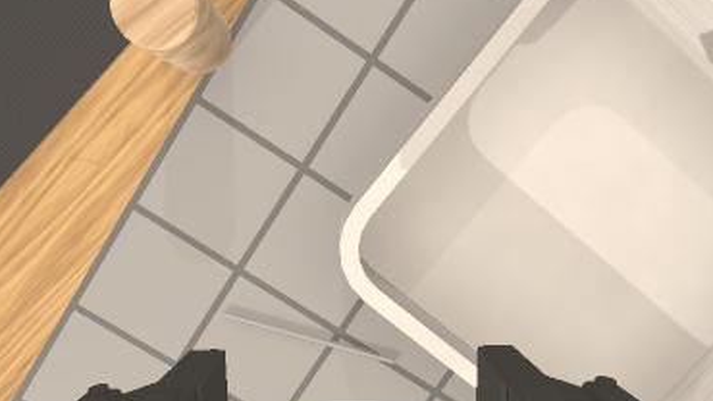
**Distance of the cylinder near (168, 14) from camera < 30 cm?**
Yes.

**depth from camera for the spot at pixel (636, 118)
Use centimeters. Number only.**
24

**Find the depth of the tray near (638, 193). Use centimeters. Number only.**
24

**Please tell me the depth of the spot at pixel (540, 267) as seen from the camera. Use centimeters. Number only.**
24

